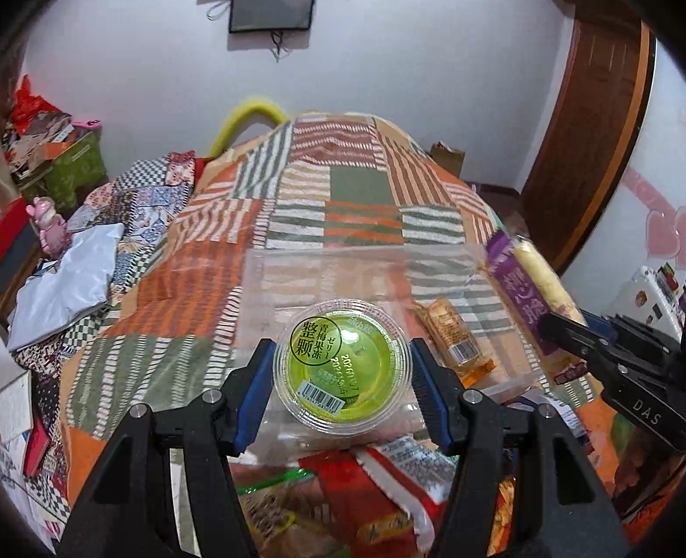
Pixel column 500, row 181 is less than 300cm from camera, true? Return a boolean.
true
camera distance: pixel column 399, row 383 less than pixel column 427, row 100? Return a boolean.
true
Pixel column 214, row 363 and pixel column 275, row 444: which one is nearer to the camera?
pixel column 275, row 444
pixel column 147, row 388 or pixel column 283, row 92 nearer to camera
pixel column 147, row 388
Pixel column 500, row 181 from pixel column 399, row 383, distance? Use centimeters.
236.0
